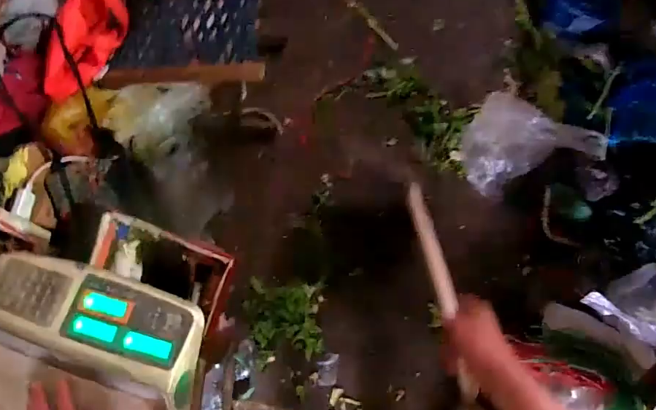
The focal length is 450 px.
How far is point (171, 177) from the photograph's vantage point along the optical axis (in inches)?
36.03

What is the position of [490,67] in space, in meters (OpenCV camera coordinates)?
(0.392, -0.352, 1.025)

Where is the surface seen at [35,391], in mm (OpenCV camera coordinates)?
(-333, 192, 392)

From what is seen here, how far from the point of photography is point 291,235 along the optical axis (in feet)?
3.295

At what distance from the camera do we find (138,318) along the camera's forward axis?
1.566 ft

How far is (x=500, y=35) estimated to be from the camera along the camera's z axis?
103.7 centimetres

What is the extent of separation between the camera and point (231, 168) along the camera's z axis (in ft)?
3.211

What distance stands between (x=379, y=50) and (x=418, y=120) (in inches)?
8.21

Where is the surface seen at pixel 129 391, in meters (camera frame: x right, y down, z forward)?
(-0.222, 0.195, 0.426)

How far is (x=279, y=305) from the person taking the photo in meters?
0.954

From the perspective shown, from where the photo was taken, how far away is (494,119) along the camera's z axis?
3.231 feet

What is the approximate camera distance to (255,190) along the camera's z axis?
0.988m

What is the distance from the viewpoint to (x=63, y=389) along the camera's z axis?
15.87 inches
